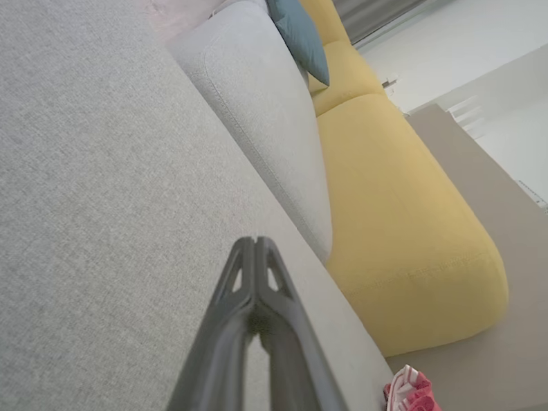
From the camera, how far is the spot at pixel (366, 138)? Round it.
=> About 129 cm
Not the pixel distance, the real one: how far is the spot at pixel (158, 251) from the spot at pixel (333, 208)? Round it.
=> About 87 cm
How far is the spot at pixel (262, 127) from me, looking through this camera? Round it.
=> About 67 cm
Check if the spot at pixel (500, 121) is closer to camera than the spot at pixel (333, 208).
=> No
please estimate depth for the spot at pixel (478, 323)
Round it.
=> About 81 cm
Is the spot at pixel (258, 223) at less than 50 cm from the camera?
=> Yes
